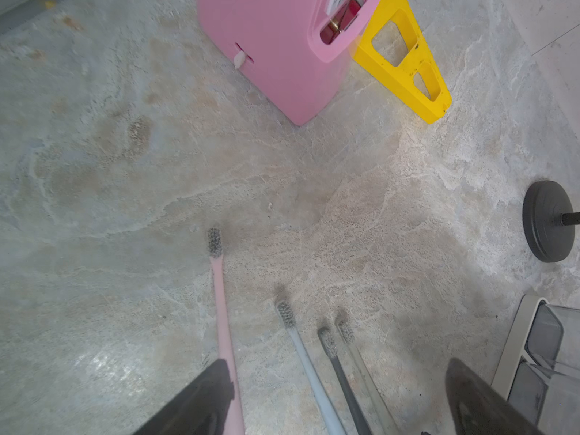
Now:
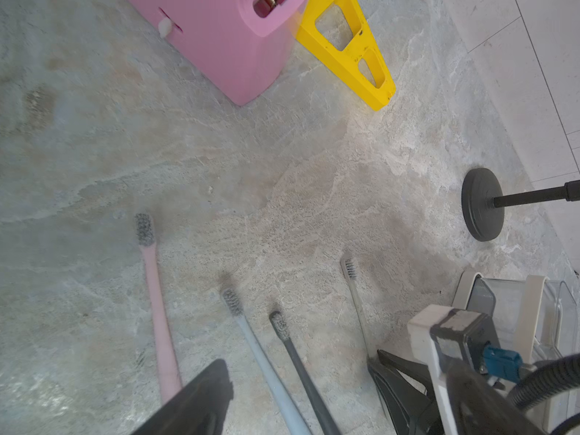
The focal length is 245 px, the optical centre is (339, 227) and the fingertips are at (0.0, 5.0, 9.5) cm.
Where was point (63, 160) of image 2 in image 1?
[154, 180]
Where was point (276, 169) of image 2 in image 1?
[330, 185]
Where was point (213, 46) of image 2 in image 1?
[280, 74]
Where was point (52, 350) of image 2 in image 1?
[138, 347]
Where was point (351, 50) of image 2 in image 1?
[406, 64]
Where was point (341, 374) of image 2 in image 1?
[387, 396]
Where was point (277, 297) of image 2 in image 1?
[327, 312]
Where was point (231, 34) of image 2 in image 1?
[298, 62]
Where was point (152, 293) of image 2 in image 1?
[217, 301]
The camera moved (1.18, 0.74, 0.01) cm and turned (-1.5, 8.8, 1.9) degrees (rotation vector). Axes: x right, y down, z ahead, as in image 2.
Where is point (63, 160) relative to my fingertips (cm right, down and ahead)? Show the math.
Same point in image 1: (154, 180)
Lens distortion: small
Corrected for the turn = (154, 180) rotated by (1.5, -8.8, -1.9) degrees = (83, 174)
Disparity in x = 83 - 63 = 20 px
Pixels from centre = 83 - 339 = -256 px
Depth = (focal length × move right - pixels from centre × move ahead) / disparity = (245 × 1.18 - (-256) × 0.01) / 20 = (289.1 - (-2.56)) / 20 = 291.66 / 20 = 14.6 cm
Right of the camera ≈ -16.5 cm
Down from the camera ≈ -3.8 cm
Offset = (right, down, depth) - fingertips = (-16.5, -3.8, 14.6) - (0.0, 5.0, 9.5) = (-16.5, -8.8, 5.1) cm
If I closed now, would that point be between the fingertips? no
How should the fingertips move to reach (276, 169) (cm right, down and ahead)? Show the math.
Same point in image 1: (330, 185)
Lens distortion: small
Corrected for the turn = (330, 185) rotated by (1.5, -8.8, -1.9) degrees = (290, 178)
Disparity in x = 290 - 276 = 14 px
Pixels from centre = 290 - 339 = -49 px
Depth = (focal length × move right - pixels from centre × move ahead) / disparity = (245 × 1.18 - (-49) × 0.01) / 14 = (289.1 - (-0.49)) / 14 = 289.59 / 14 = 20.7 cm
Right of the camera ≈ -5.3 cm
Down from the camera ≈ -4.5 cm
Offset = (right, down, depth) - fingertips = (-5.3, -4.5, 20.7) - (0.0, 5.0, 9.5) = (-5.3, -9.5, 11.2) cm
If I closed now, would that point be between the fingertips? no
